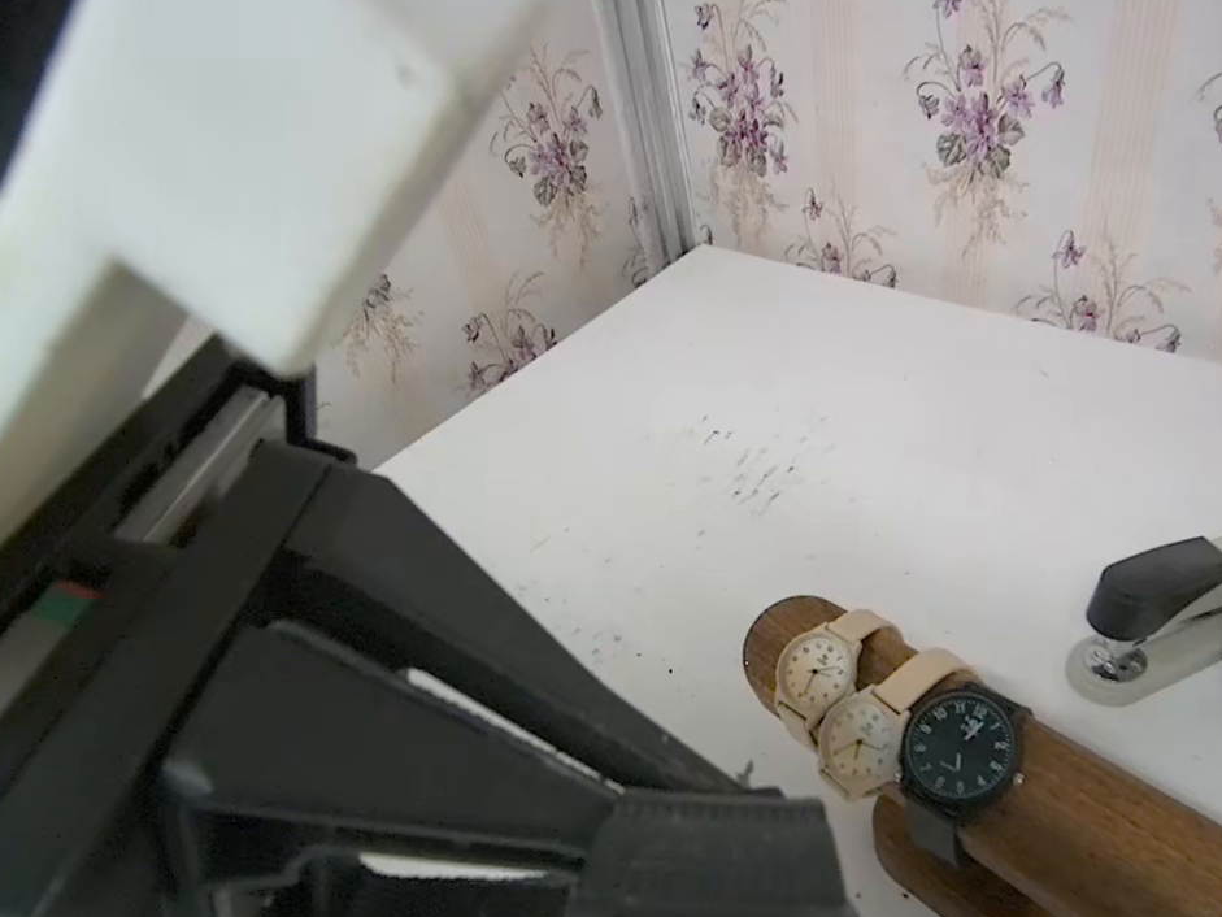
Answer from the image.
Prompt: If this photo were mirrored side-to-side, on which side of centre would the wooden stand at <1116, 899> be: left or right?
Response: Left.

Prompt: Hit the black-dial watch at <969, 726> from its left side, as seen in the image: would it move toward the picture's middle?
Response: No.

